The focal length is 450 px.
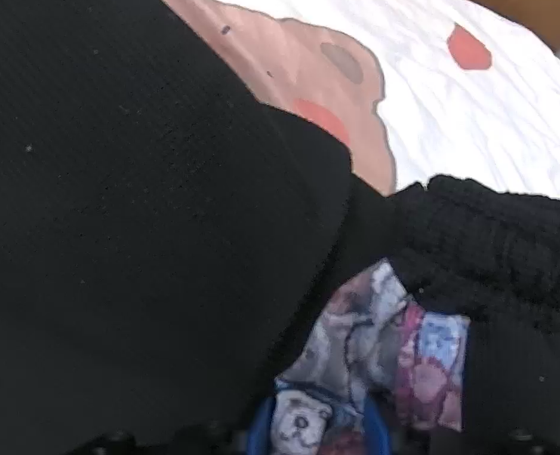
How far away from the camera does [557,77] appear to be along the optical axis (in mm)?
416

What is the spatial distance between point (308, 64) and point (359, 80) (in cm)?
3.7

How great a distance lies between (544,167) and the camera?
0.330 m

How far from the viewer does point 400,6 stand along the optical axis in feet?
1.218

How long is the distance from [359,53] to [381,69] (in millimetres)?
20

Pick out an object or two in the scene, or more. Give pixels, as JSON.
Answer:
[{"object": "black garment", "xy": [71, 169]}, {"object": "patterned fabric", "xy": [370, 336]}]

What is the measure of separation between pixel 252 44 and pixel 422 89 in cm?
13.6

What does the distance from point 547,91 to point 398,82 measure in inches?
9.22

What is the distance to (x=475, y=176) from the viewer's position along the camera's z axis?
0.277 meters

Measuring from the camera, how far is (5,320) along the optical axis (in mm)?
130

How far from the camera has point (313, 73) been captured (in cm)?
26.4

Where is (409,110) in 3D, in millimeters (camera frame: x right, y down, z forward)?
(88, -83, 288)

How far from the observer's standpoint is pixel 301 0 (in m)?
0.311

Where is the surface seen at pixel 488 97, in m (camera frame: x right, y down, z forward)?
(0.182, -0.123, 0.349)

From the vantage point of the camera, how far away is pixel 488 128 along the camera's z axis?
32.1 centimetres
